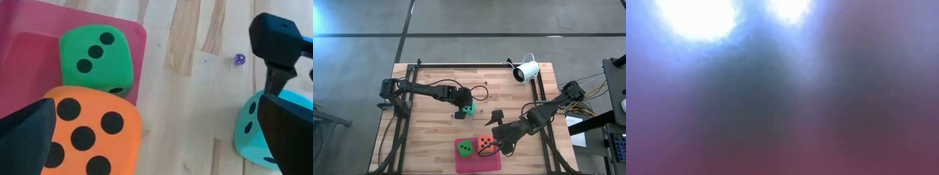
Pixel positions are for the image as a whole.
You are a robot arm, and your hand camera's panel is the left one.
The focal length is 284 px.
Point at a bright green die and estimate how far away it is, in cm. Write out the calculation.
Location: (95, 60)
Endpoints: (60, 60), (131, 60)
Size in the image = 131 - 60 = 71 px
Real size ≈ 7.8 cm
Depth = focal length · real size / size in the image = 284 · 7.8 / 71 = 31.2 cm
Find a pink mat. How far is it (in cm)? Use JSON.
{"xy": [10, 59], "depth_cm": 37.7}
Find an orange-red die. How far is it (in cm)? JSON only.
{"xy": [88, 146], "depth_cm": 19.4}
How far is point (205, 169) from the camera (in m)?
0.362
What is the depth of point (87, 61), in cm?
30.7
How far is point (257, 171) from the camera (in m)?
0.373
